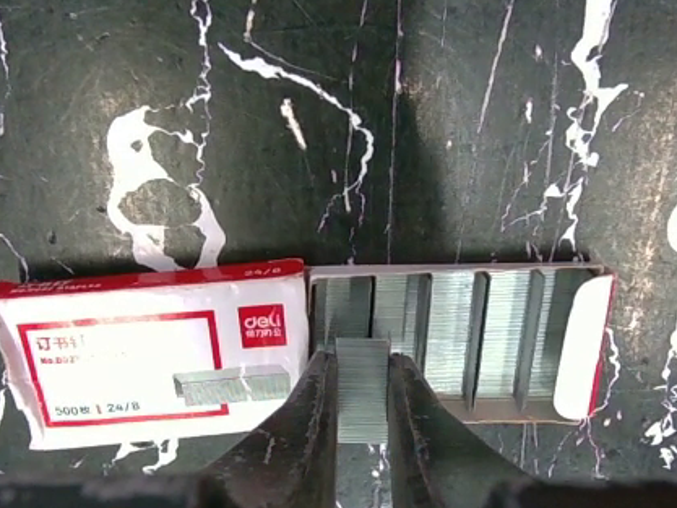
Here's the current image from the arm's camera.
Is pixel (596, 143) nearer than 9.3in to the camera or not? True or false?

True.

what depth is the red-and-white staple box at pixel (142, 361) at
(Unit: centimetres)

It's roughly 14.6cm from the lens.

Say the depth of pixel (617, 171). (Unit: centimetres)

The depth is 14.5cm.

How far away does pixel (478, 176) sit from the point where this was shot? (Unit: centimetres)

14.5cm from the camera.

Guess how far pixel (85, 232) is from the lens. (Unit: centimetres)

It's 14.9cm away.

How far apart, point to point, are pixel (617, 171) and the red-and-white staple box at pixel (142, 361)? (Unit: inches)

About 4.6in.

